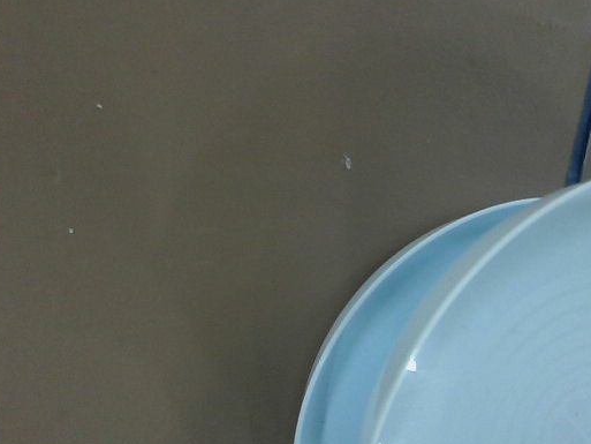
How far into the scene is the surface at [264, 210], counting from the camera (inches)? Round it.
7
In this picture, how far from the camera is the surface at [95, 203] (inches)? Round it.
7
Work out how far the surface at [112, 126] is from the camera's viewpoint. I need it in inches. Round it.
7
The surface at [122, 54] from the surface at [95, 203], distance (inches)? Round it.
2
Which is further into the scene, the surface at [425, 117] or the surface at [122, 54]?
surface at [425, 117]
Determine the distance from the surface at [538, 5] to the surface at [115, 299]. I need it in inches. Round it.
7
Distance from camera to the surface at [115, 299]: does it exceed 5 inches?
Yes
